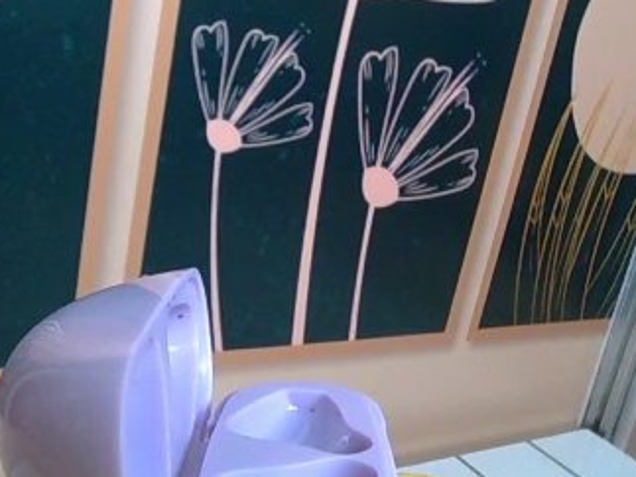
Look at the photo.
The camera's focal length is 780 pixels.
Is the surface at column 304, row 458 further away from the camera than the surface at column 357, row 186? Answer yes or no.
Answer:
No
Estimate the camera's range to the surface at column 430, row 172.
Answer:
~64.6 centimetres
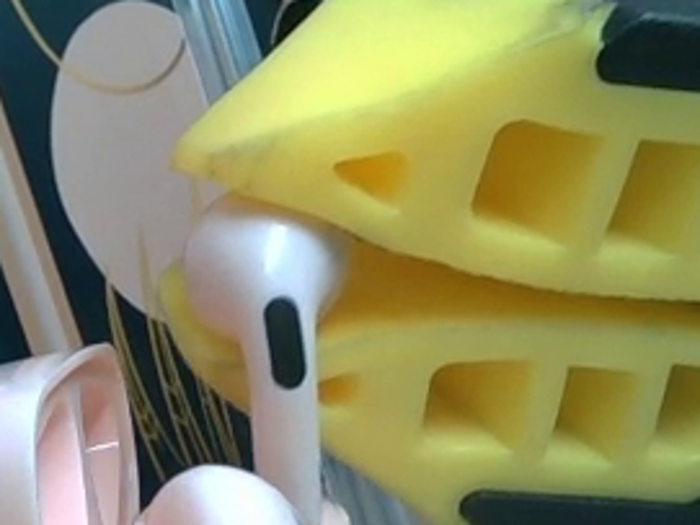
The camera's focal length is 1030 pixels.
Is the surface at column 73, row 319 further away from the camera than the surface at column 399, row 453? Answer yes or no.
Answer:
Yes
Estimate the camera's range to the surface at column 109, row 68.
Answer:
~73.5 centimetres
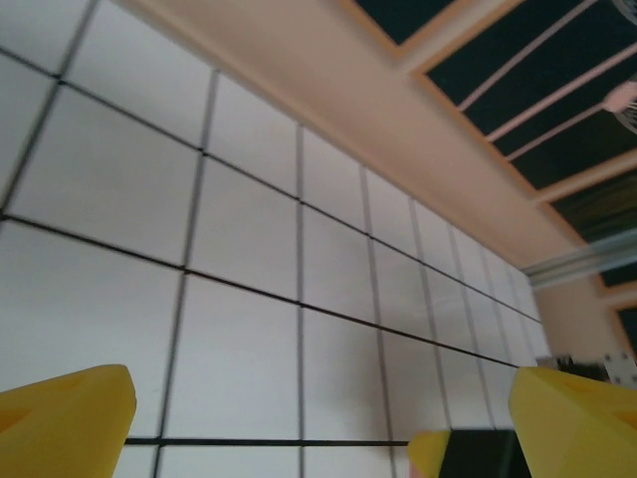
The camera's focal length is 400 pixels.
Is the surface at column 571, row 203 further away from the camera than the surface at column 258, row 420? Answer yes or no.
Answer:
Yes
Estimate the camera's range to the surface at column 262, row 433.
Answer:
~25.0 centimetres
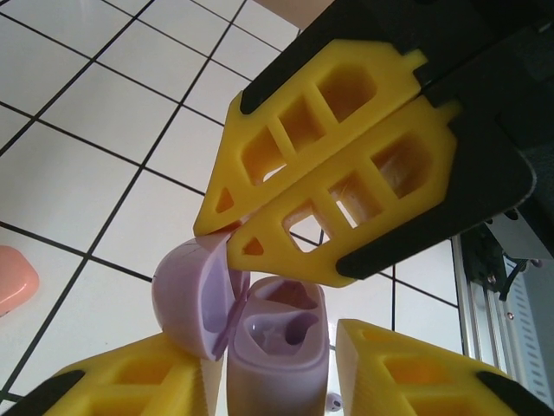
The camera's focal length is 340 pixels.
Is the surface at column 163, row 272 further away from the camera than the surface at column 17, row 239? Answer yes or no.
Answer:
No
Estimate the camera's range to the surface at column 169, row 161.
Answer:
~34.4 centimetres
